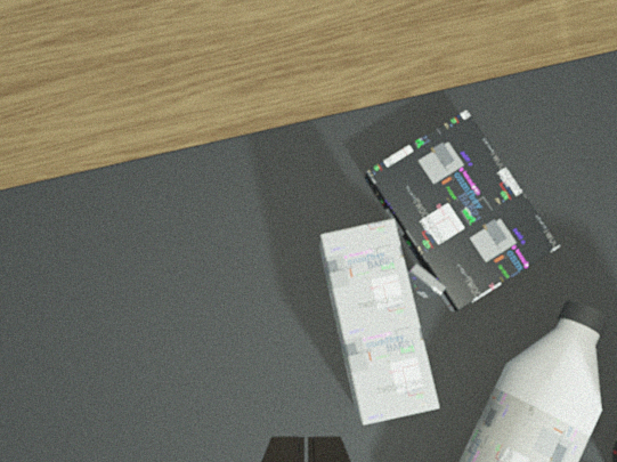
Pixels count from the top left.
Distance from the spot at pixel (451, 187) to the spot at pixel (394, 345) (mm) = 130
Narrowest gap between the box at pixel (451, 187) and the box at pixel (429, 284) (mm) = 5
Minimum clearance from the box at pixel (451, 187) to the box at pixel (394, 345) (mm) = 13
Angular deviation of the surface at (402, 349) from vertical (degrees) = 90
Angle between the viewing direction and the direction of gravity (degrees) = 9
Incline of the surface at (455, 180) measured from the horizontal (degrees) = 0
